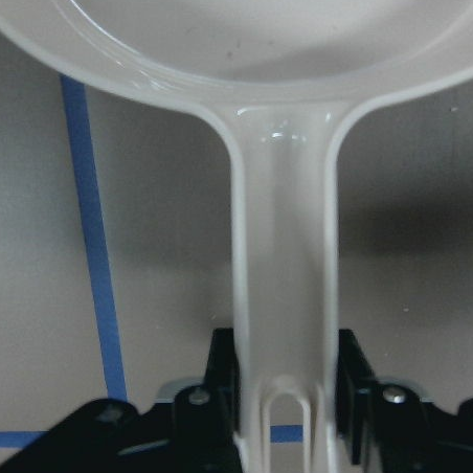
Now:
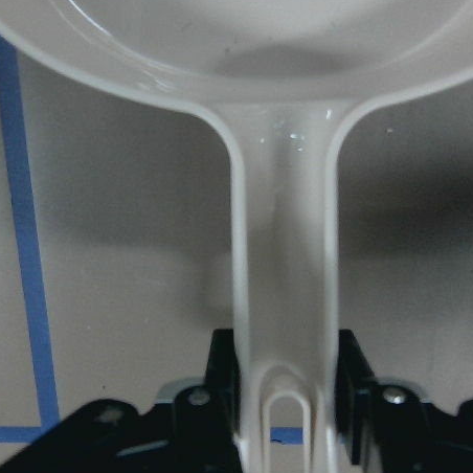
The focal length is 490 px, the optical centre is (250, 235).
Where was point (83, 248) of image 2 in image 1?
[149, 247]
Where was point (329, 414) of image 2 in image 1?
moved
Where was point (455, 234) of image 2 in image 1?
out of view
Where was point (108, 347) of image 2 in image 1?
[177, 346]
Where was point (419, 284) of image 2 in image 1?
out of view
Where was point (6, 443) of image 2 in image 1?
hidden
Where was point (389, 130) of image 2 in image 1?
[454, 108]
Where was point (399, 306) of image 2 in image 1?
[472, 290]
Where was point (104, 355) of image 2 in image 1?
[173, 354]
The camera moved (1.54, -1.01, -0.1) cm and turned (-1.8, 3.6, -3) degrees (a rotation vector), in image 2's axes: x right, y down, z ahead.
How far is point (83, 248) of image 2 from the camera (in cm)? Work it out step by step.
In image 1: (149, 247)
Lens distortion: small
With the camera's turn undone = (149, 247) rotated by (1.8, -3.6, 3) degrees = (116, 225)
Disparity in x = 116 - 83 = 33 px
Pixels from centre = 116 - 250 = -134 px
Depth = (focal length × move right - pixels from centre × move ahead) / disparity = (490 × 1.54 - (-134) × (-0.1)) / 33 = (754.6 - 13.4) / 33 = 741.2 / 33 = 22.5 cm
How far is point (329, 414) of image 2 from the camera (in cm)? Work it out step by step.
In image 1: it moved, so can't triangulate
Depth by eye ≈ 14.8 cm
